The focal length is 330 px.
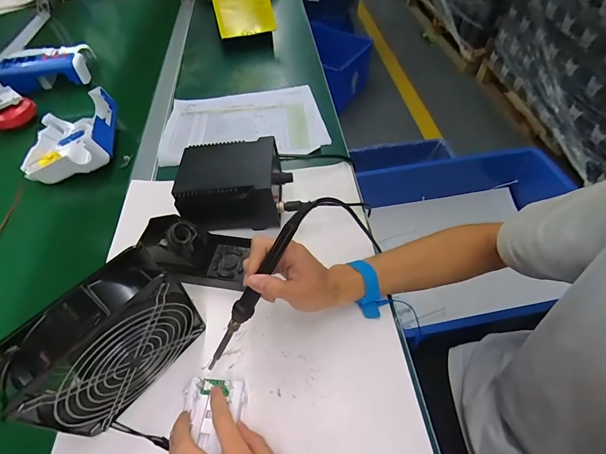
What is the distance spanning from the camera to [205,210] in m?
0.462

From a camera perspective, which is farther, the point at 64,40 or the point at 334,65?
the point at 334,65

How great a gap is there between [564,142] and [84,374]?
1.616 m

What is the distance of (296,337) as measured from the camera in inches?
15.83

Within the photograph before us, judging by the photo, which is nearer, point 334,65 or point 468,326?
point 468,326

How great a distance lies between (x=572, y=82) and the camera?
1.119 m

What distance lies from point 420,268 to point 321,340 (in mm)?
152

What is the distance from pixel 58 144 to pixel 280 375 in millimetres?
589

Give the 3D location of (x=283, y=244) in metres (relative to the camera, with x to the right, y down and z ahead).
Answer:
(-0.019, 0.017, 0.325)

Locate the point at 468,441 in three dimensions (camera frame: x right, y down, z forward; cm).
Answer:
(22.4, 29.0, 44.4)

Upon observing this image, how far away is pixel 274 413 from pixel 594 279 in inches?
13.30

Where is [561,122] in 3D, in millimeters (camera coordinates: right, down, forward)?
(964, -389, 1224)

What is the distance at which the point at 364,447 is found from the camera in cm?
33.1

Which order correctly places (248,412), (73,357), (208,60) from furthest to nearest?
(208,60)
(248,412)
(73,357)

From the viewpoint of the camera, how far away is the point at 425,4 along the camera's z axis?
206.8 centimetres

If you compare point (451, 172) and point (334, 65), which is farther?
point (334, 65)

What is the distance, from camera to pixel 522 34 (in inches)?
54.51

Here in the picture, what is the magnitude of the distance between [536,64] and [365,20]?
4.548ft

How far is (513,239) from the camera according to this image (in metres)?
0.382

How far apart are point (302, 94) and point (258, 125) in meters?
0.117

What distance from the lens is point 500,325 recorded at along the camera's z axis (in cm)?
55.4

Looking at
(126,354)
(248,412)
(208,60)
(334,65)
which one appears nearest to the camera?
(126,354)

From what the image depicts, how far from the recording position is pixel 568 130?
122.8cm
